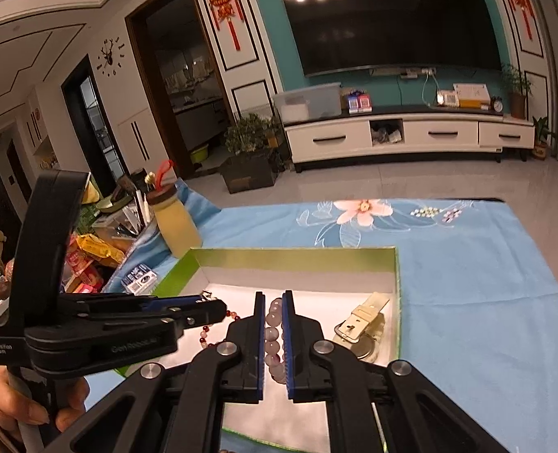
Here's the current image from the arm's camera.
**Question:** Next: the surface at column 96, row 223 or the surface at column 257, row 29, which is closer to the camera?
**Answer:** The surface at column 96, row 223.

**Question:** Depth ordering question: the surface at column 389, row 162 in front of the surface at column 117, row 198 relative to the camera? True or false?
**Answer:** False.

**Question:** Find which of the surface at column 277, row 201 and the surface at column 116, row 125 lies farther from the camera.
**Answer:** The surface at column 116, row 125.

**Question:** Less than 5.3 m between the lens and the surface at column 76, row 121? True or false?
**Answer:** True.

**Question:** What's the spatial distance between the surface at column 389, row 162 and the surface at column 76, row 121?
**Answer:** Approx. 4.13 m.

